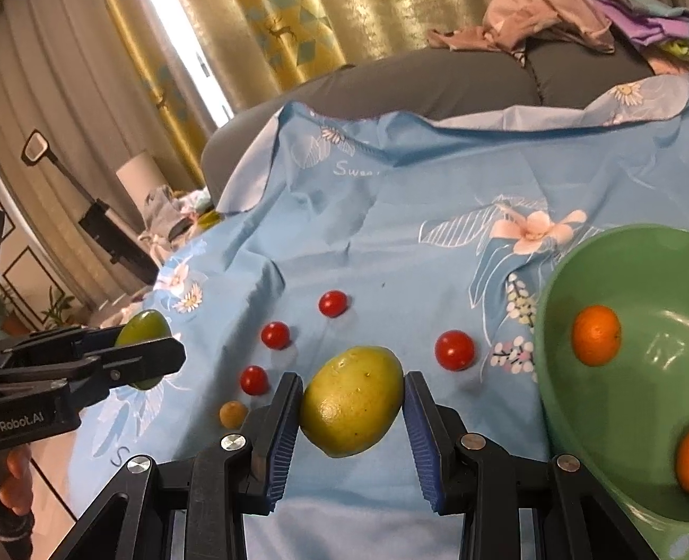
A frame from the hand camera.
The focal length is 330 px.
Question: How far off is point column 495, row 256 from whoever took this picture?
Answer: roughly 0.267 meters

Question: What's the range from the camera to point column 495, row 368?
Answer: roughly 0.202 meters

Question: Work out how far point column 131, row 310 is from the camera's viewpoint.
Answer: roughly 0.730 meters

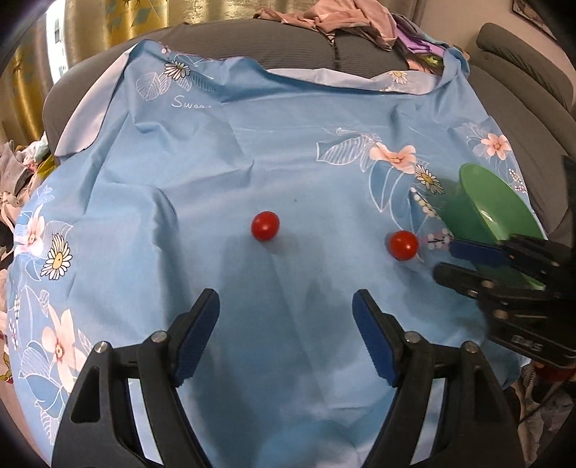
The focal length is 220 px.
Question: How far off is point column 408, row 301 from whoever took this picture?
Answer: roughly 0.185 meters

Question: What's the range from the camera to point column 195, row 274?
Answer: roughly 0.183 meters

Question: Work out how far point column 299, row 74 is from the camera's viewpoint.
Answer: roughly 0.410 meters

